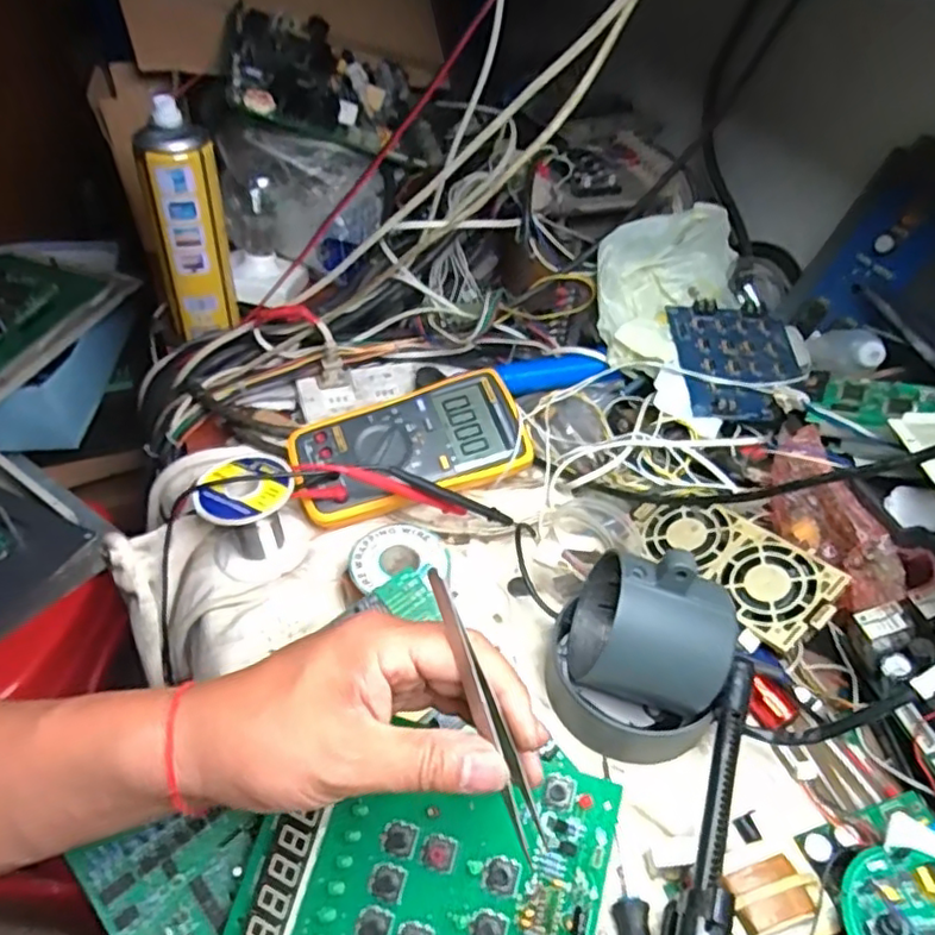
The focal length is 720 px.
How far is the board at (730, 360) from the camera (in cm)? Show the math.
Edge pixels: (679, 367), (808, 367)
True span ~ 10.7 cm
Apparent span = 808 - 679 = 129 px
Depth = focal length * true span / apparent span = 720 * 10.7 / 129 = 59.7 cm
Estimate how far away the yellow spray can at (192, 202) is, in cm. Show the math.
Edge pixels: (160, 93), (214, 332)
True span ~ 22.5 cm
Apparent span = sqrt((214 - 160)**2 + (332 - 93)**2) = 245 px
Depth = focal length * true span / apparent span = 720 * 22.5 / 245 = 66.1 cm
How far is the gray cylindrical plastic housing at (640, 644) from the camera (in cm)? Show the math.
Edge pixels: (638, 556), (638, 764)
True span ~ 12.3 cm
Apparent span = 764 - 556 = 208 px
Depth = focal length * true span / apparent span = 720 * 12.3 / 208 = 42.6 cm
